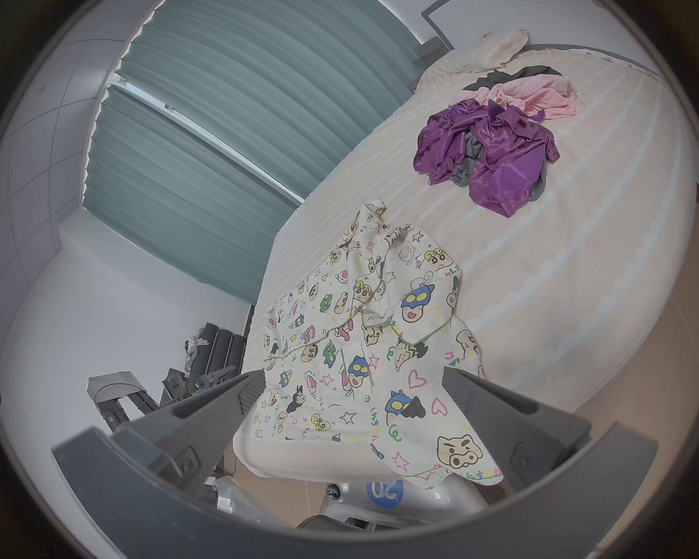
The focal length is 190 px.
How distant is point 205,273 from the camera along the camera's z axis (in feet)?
6.482

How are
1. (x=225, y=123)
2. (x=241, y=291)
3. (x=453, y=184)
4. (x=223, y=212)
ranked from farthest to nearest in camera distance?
(x=241, y=291), (x=223, y=212), (x=225, y=123), (x=453, y=184)

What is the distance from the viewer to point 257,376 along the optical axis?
0.080m

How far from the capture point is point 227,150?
1173 millimetres

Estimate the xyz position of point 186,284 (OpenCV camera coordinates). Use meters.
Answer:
(-2.055, 0.062, 1.913)

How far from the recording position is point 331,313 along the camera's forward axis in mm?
389

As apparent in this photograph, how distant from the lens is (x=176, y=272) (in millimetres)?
1854

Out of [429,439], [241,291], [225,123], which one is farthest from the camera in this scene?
[241,291]

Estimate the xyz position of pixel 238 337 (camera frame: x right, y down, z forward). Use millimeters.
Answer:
(-1371, 707, 2063)

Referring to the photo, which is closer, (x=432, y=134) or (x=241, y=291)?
(x=432, y=134)

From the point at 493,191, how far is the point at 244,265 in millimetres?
2362

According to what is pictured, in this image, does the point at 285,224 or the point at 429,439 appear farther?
the point at 285,224

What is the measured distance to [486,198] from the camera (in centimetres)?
24.6

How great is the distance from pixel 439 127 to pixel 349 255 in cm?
37.0

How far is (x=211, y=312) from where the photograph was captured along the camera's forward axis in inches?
79.50

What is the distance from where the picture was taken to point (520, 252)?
18.6cm

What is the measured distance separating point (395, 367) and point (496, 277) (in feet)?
0.568

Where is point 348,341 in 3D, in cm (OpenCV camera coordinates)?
(-0.2, 11.0, 32.5)

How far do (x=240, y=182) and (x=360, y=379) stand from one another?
6.054ft

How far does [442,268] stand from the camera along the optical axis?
0.849ft

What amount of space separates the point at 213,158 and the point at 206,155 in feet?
0.252

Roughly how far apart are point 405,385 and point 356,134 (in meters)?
1.757
